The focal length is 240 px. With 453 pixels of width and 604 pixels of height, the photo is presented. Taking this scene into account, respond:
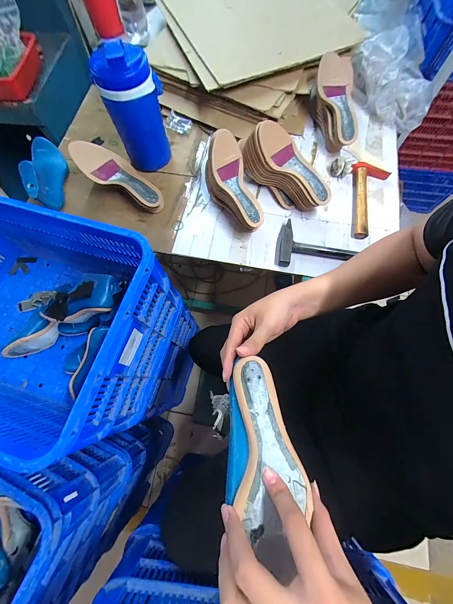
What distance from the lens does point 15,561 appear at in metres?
0.55

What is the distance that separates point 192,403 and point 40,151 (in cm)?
115.8

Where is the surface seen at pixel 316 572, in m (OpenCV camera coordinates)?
(0.067, 0.200, 0.178)

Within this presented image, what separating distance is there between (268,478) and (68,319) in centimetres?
61.8

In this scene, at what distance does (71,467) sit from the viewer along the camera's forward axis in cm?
53.5

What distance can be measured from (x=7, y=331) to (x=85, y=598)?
1218 millimetres

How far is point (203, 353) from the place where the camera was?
2.487ft

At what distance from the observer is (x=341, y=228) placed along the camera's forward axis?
62.2cm

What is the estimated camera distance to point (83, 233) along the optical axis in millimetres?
522

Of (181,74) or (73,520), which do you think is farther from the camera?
(181,74)

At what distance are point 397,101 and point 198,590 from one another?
128.4 centimetres

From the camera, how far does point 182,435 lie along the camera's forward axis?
1197 millimetres

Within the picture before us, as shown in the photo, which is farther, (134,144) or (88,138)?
(88,138)

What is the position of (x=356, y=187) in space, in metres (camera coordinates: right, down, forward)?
(0.336, -0.298, 0.624)

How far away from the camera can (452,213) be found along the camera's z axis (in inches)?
11.19

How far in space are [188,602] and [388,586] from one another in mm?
430

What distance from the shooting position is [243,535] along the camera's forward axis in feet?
0.70

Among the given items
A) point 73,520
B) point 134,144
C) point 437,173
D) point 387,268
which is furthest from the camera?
point 437,173

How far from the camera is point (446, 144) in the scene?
45.53 inches

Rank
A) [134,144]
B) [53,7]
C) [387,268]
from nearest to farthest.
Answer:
[387,268] < [134,144] < [53,7]

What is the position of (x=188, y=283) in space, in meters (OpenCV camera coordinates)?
(-0.225, -0.111, 1.421)

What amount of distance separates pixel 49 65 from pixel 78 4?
239 millimetres
